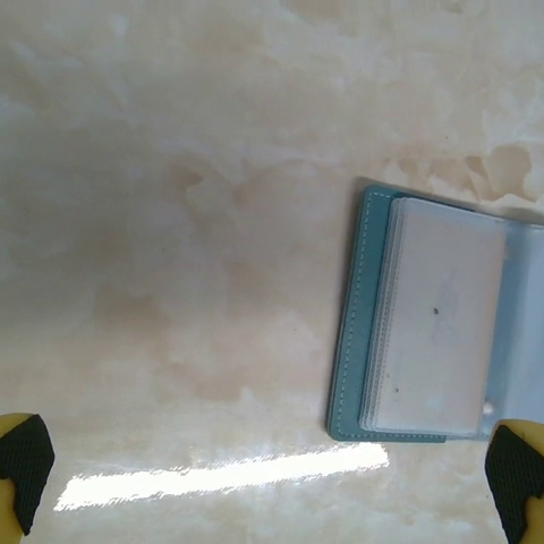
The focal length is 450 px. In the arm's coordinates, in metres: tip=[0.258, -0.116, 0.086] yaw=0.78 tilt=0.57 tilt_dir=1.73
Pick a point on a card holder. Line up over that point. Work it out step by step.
Card holder: at (475, 329)
Where the gripper would land: (194, 369)
Error right in the picture ≈ 0.121 m
Error up in the picture ≈ 0.013 m
Picture right, in the arm's axes = (cos(yaw), sin(yaw)) = (cos(0.78), sin(0.78)) = (0.711, 0.703)
Picture up, in the arm's axes = (-sin(yaw), cos(yaw)) = (-0.703, 0.711)
Move = error right × picture right + error up × picture up = 0.121 × (0.711, 0.703) + 0.013 × (-0.703, 0.711) = (0.077, 0.094) m
New position = tip + move = (0.258, -0.116) + (0.077, 0.094) = (0.335, -0.022) m
Distance to move = √(0.077² + 0.094²) = 0.122 m
Lined up before moving (within 0.02 m)? 0.122 ≥ 0.02, so no
